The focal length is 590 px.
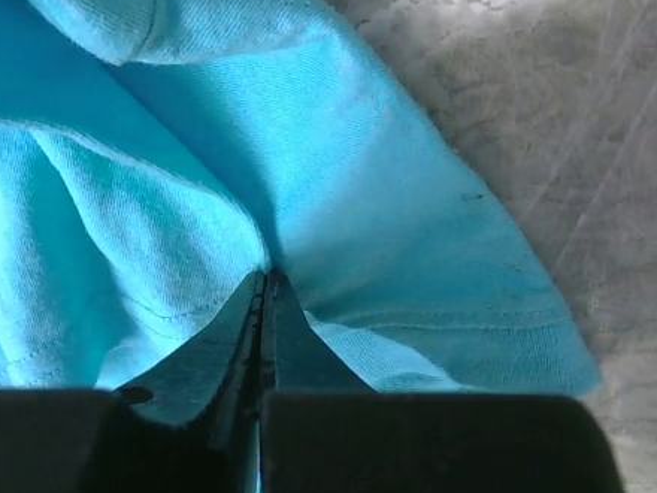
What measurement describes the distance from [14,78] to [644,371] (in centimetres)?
14.9

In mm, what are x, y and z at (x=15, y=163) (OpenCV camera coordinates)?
(-76, -20, 137)

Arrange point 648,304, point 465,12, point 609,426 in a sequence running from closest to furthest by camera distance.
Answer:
1. point 465,12
2. point 648,304
3. point 609,426

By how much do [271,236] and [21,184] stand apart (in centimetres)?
6.3

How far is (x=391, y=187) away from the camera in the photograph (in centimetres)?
12.2

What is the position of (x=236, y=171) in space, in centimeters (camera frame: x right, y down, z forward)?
(-2.1, -1.7, 13.1)

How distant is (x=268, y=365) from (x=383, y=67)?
57 mm

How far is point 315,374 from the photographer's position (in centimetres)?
8.4

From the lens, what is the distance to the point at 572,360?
13.7cm

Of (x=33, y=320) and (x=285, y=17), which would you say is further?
(x=33, y=320)

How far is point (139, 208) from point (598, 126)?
100 millimetres

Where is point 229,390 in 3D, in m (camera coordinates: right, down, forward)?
(-0.013, 0.019, 0.077)

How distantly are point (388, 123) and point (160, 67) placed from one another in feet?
0.16

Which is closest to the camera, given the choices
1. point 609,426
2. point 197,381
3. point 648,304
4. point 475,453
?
point 475,453

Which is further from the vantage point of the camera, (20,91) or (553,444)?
(20,91)

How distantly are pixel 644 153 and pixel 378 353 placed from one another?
0.07 meters

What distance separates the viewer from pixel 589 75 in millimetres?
106

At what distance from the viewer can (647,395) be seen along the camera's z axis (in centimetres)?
14.3

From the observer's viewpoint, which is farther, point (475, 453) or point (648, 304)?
point (648, 304)

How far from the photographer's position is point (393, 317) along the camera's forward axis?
0.14 m

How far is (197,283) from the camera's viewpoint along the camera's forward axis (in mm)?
147

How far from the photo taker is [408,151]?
116 millimetres

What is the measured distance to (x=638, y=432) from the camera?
0.492 feet
